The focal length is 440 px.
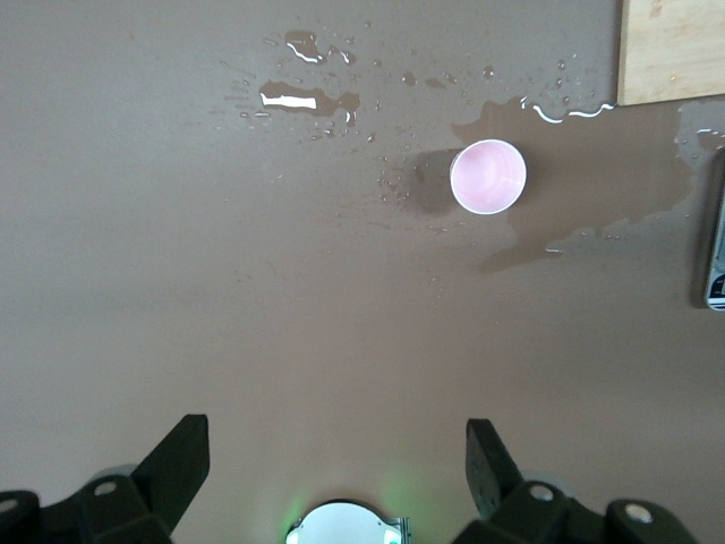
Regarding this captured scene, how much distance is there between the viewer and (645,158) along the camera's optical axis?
20.35 inches

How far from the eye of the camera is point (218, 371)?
2.075 ft

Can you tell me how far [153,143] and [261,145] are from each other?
0.438ft

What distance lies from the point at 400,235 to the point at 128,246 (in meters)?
0.359

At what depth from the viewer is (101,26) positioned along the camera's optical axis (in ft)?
1.629

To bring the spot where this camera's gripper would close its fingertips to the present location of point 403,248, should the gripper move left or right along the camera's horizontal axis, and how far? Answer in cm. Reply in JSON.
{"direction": "right", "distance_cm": 5.9}

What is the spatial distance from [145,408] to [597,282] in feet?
2.192

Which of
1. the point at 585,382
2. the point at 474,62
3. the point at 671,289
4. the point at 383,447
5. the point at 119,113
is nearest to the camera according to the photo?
the point at 474,62

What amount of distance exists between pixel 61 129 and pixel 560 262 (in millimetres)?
644

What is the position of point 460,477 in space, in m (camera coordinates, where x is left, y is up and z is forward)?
(-0.146, -0.310, 0.674)

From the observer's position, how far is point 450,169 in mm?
530

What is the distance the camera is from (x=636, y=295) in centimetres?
57.1

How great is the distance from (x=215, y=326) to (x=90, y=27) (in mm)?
387

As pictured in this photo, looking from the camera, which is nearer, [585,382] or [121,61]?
[121,61]

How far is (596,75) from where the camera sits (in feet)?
1.611

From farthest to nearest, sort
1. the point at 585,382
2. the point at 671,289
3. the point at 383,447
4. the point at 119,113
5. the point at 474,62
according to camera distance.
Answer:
1. the point at 383,447
2. the point at 585,382
3. the point at 671,289
4. the point at 119,113
5. the point at 474,62

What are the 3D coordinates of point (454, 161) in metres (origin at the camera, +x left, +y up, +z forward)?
(-0.103, 0.134, 0.508)

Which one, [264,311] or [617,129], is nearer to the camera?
[617,129]

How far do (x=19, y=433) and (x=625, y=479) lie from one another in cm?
94.0

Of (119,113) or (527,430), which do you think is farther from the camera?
(527,430)

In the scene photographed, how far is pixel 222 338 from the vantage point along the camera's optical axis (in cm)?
61.6

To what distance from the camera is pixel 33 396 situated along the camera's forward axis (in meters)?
0.659

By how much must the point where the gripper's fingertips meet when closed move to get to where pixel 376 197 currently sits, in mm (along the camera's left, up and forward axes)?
(-23, 160, 381)

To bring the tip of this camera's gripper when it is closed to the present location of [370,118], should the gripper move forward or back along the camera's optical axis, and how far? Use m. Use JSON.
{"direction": "forward", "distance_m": 0.352}

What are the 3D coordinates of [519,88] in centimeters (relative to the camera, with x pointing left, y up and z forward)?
(-17.5, 21.5, 49.9)

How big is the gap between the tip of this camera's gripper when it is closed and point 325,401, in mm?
494

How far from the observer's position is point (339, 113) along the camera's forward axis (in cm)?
51.6
